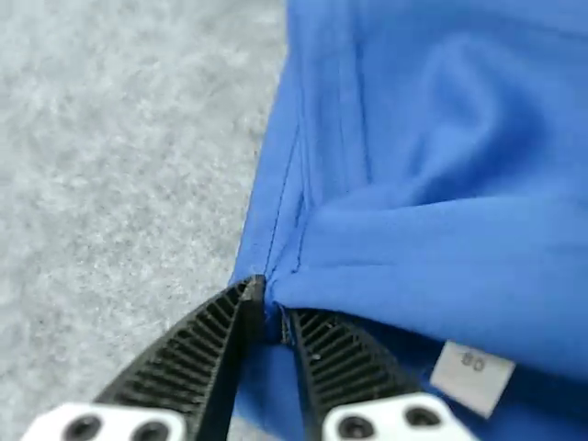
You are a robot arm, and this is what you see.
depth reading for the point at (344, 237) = 12 centimetres
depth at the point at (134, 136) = 16 centimetres
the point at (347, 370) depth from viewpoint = 9 centimetres
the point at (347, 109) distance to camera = 14 centimetres
